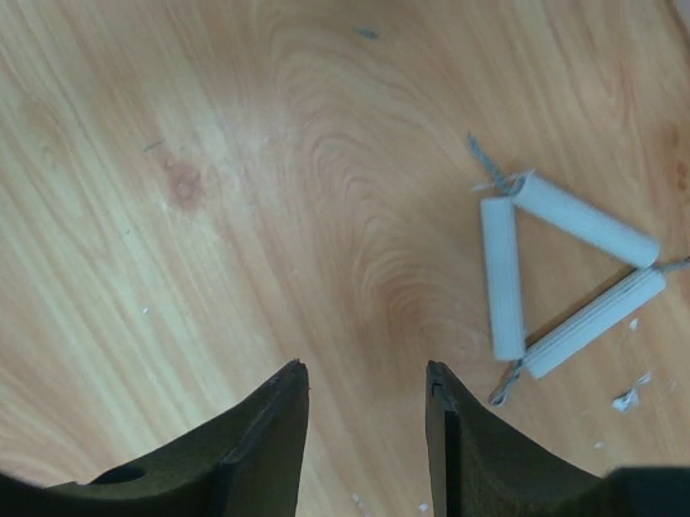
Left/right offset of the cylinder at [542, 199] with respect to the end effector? Maybe 5.4 centimetres to the right.
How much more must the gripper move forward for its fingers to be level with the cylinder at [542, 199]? Roughly 5.5 centimetres.
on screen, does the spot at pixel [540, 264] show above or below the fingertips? In the picture, the spot at pixel [540, 264] is above the fingertips.
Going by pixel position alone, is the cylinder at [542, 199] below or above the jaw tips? The cylinder at [542, 199] appears above the jaw tips in the image.
